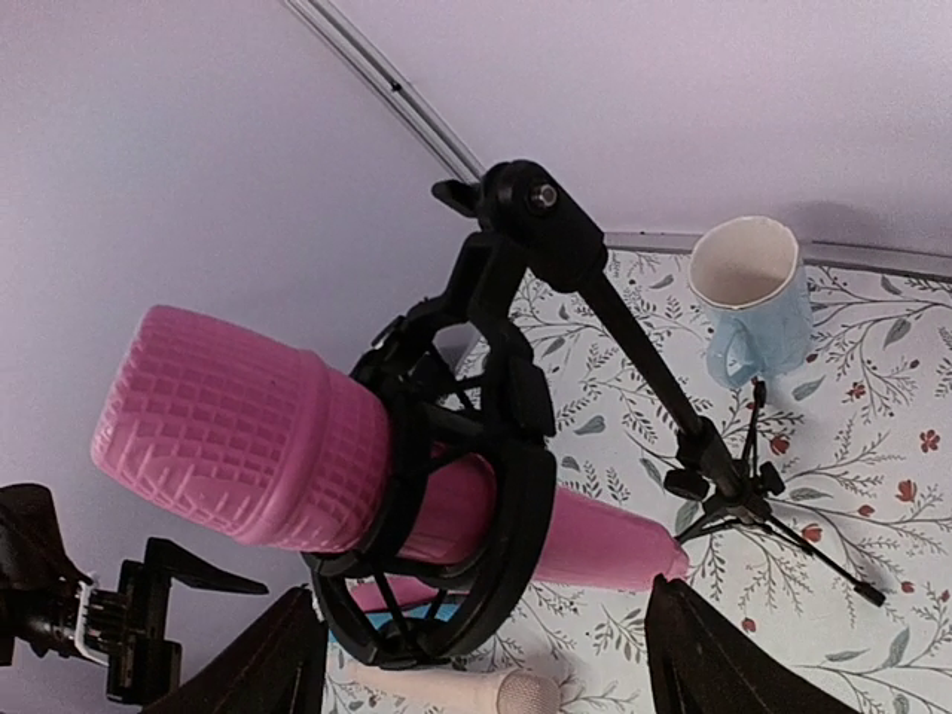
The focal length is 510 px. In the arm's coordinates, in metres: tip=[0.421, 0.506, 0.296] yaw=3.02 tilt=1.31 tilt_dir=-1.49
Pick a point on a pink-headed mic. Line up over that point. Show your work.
Pink-headed mic: pixel (229, 427)
Where the gripper would land: (501, 619)
Error right in the picture ≈ -0.014 m
Error up in the picture ≈ 0.021 m
Picture right, in the arm's axes = (cos(yaw), sin(yaw)) = (cos(3.02), sin(3.02)) = (-0.993, 0.121)
Picture up, in the arm's axes = (-sin(yaw), cos(yaw)) = (-0.121, -0.993)
Move = error right · picture right + error up · picture up = -0.014 · (-0.993, 0.121) + 0.021 · (-0.121, -0.993) = (0.011, -0.023) m
Target = tip + move = (0.421, 0.506) + (0.011, -0.023) = (0.432, 0.483) m
Distance to move = √(0.011² + (-0.023)²) = 0.025 m
Lined up already (within 0.02 m)? 0.025 ≥ 0.02, so no
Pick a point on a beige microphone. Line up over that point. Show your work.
Beige microphone: pixel (513, 690)
Where the gripper would land: (501, 619)
Error right in the picture ≈ -0.155 m (as if seen from straight overhead; perspective puts the point's pixel right of the landing spot)
Error up in the picture ≈ 0.020 m (as if seen from straight overhead; perspective puts the point's pixel below the landing spot)
Picture right, in the arm's axes = (cos(yaw), sin(yaw)) = (cos(3.02), sin(3.02)) = (-0.993, 0.121)
Picture up, in the arm's axes = (-sin(yaw), cos(yaw)) = (-0.121, -0.993)
Move = error right · picture right + error up · picture up = -0.155 · (-0.993, 0.121) + 0.020 · (-0.121, -0.993) = (0.151, -0.039) m
Target = tip + move = (0.421, 0.506) + (0.151, -0.039) = (0.572, 0.467) m
Distance to move = √(0.151² + (-0.039)²) = 0.156 m
Lined up already (within 0.02 m)? 0.156 ≥ 0.02, so no
